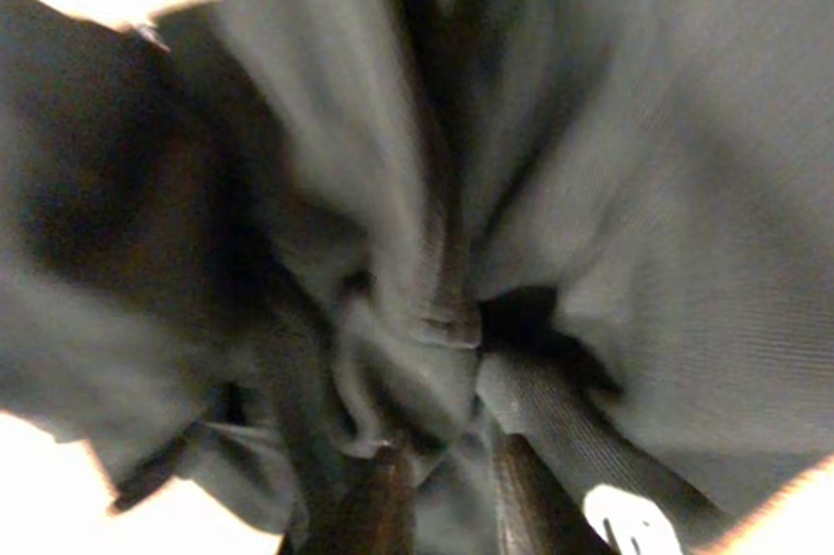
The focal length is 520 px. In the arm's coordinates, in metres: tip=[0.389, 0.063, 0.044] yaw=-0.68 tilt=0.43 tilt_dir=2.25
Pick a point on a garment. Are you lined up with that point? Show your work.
Garment: at (457, 210)
Going straight down, the gripper lands at: (531, 356)
Offset right in the image ≈ -0.020 m
Offset up in the image ≈ 0.036 m
Image right, in the arm's axes = (cos(yaw), sin(yaw)) = (cos(-0.68), sin(-0.68)) = (0.778, -0.629)
Image up, in the arm's axes = (-sin(yaw), cos(yaw)) = (0.629, 0.778)
Move = offset right * image right + offset up * image up = -0.020 * (0.778, -0.629) + 0.036 * (0.629, 0.778) = (0.007, 0.041) m
New position = tip + move = (0.389, 0.063) + (0.007, 0.041) = (0.396, 0.104) m
Length of the move = sqrt(0.007^2 + 0.041^2) = 0.042 m
Lined up (within 0.02 m)? 0.042 >= 0.02, so no
